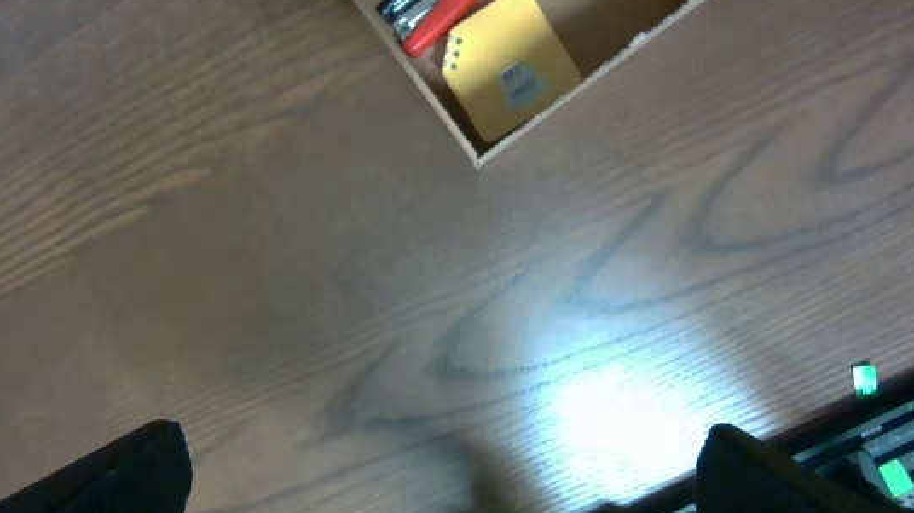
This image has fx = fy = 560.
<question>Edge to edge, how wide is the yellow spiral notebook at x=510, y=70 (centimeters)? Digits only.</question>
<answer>7.8</answer>
